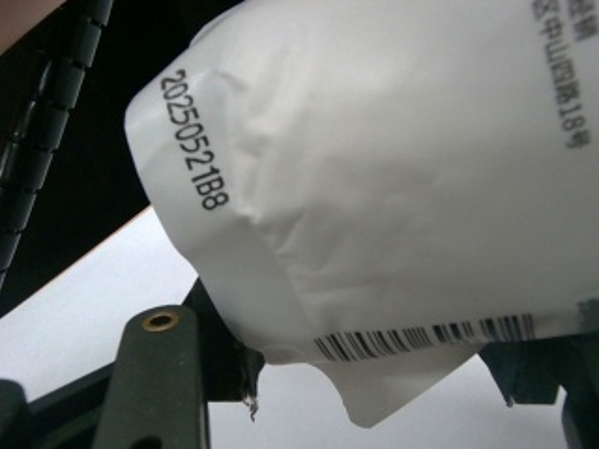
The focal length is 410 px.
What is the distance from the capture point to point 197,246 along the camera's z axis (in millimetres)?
70

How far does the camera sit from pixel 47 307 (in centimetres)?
34.0

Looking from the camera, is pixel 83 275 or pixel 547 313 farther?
pixel 83 275

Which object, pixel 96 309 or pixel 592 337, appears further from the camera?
pixel 96 309

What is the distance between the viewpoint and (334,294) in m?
0.067

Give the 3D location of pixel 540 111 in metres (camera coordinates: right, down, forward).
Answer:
(0.031, -0.015, 0.050)

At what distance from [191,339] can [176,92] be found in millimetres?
40

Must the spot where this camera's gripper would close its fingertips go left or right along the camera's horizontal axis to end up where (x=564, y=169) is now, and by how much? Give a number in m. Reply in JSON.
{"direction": "right", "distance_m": 0.018}

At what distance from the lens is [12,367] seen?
292 mm

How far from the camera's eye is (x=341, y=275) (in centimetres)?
6.5

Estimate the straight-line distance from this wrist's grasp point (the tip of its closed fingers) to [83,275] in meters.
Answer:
0.329

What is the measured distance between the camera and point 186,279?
307 mm

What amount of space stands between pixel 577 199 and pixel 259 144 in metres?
0.045

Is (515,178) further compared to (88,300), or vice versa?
(88,300)

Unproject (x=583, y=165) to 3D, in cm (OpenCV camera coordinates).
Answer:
(3.7, -0.8, 5.1)

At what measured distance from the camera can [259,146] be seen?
6.2 centimetres

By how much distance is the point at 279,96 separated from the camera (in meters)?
0.059

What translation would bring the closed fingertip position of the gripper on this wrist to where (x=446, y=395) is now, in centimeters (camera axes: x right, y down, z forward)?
(4.6, 6.7, 5.8)

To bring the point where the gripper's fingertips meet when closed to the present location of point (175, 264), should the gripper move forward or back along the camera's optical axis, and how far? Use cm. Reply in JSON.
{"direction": "forward", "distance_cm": 21.8}

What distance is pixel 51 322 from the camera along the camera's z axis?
322 mm

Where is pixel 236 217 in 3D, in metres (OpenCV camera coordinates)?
(-0.010, -0.001, 0.066)

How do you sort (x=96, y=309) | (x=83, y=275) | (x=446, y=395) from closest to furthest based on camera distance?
(x=446, y=395) < (x=96, y=309) < (x=83, y=275)

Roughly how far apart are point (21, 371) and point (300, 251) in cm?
30.2

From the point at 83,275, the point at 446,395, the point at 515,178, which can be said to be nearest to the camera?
the point at 515,178

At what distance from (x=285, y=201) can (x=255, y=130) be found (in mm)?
11

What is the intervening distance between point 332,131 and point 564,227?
0.035m
